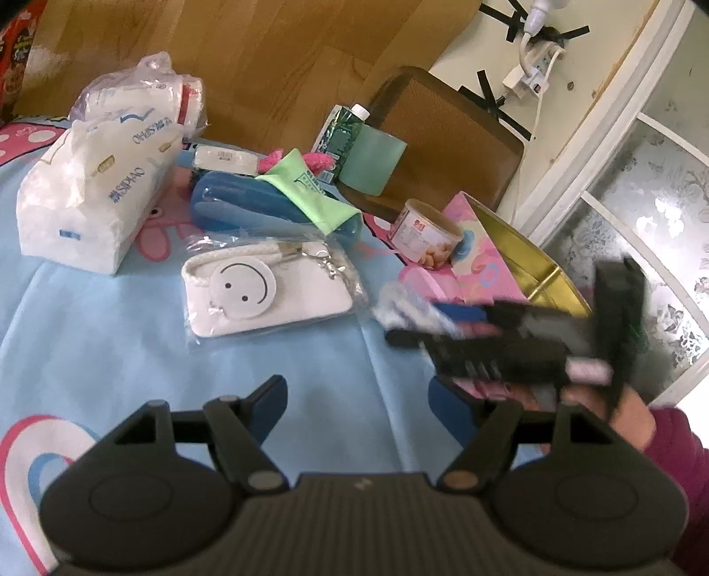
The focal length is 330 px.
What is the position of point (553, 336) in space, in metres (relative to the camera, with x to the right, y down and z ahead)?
(0.133, 0.022, 0.203)

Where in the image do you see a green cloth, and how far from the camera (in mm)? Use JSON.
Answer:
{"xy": [309, 195], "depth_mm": 247}

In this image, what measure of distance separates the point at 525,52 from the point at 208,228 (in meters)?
0.59

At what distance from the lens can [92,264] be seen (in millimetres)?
150

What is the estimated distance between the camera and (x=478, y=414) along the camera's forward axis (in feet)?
0.33

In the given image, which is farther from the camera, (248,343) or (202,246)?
(202,246)

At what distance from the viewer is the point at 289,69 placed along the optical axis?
393 millimetres

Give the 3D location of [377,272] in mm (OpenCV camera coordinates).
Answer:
(14, -31, 324)

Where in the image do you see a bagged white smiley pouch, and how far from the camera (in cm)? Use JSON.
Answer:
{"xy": [265, 293], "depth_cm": 19.5}

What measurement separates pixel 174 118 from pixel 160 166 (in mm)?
174

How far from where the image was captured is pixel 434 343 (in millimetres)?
216

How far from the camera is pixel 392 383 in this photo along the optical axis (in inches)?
8.85

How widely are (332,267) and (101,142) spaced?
0.609 feet

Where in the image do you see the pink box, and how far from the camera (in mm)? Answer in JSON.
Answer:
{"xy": [483, 265], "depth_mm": 369}

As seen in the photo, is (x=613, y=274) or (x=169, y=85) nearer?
(x=613, y=274)

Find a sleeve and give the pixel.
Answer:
[677,448]

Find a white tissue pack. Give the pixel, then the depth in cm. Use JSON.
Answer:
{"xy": [87, 200], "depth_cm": 12.7}

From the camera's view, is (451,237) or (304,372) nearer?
(304,372)

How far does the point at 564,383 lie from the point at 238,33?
55.0 centimetres

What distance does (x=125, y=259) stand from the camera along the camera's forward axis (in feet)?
0.58

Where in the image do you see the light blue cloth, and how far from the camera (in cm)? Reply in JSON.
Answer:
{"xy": [111, 354], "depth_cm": 13.3}

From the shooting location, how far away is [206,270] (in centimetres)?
19.5

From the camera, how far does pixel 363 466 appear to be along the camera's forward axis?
0.17m
